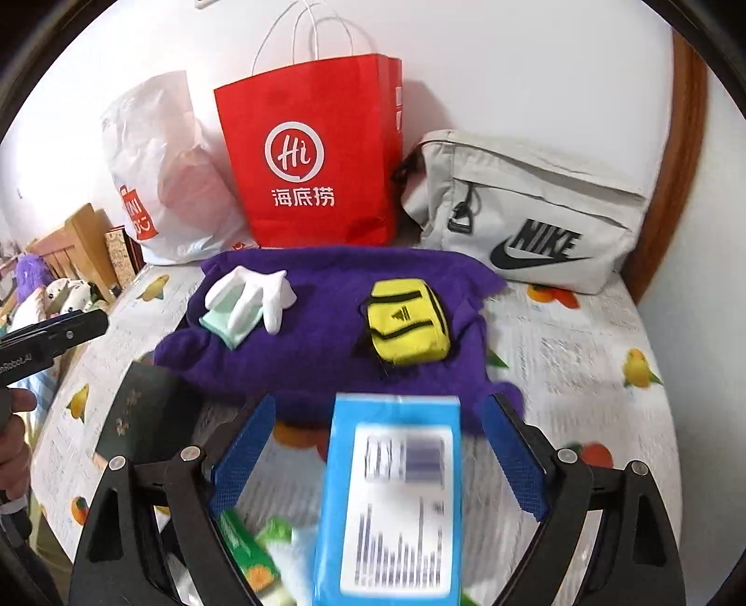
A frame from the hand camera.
Does the small yellow fabric pouch at (x=405, y=333) stretch wider than 10 cm? Answer in JSON.
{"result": false}
depth of the purple fuzzy cloth at (x=321, y=322)
I need it in cm. Answer in JSON.
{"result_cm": 31.5}
